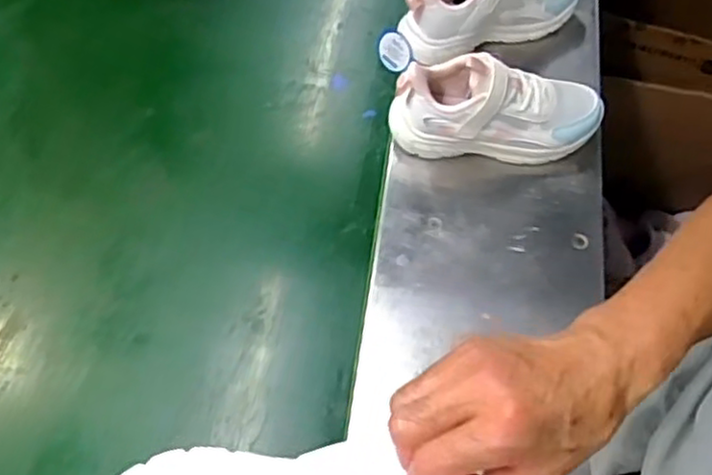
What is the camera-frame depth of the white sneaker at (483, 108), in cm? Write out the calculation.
Edges: (391, 102), (603, 116)
Physical size across the view ~ 22.6 cm
Size in the image = sqrt((603 - 391)**2 + (116 - 102)**2) = 212 px
Focal length ~ 700 px
Depth = focal length * physical size / size in the image = 700 * 22.6 / 212 = 74.6 cm
